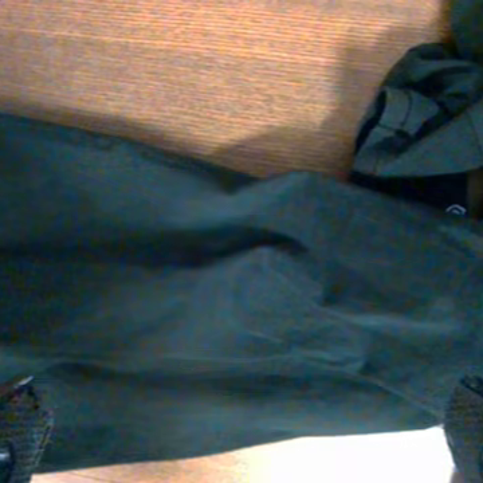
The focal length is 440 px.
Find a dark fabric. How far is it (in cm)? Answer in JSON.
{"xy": [230, 310], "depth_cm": 31.8}
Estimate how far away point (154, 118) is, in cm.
31.4
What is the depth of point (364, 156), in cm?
27.0
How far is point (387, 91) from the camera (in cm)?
25.0
